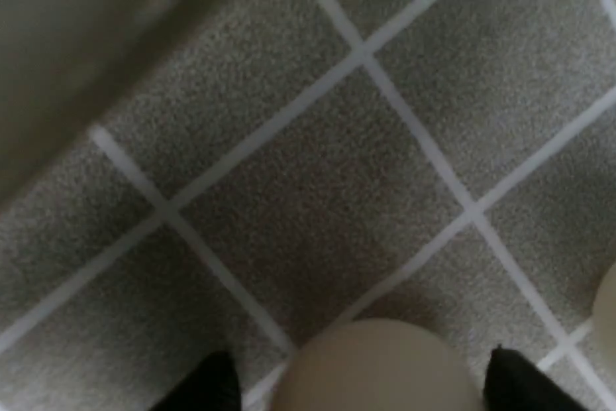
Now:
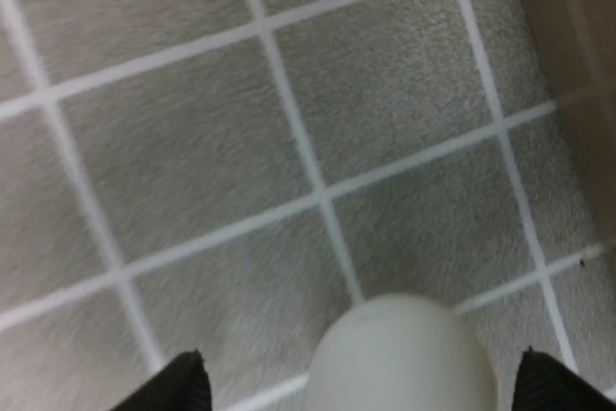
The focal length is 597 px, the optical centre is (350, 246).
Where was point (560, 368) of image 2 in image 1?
on the gripper
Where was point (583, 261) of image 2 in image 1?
out of view
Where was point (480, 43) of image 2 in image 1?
out of view
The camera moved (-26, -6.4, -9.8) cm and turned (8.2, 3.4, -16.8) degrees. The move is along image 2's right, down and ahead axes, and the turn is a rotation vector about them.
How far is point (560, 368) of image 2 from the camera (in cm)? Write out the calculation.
Match in image 1: it moves with the camera, so can't triangulate
Depth by eye ≈ 10.6 cm
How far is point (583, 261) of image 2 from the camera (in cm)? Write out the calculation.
Match in image 1: out of view, so can't triangulate
Depth by eye ≈ 15.7 cm
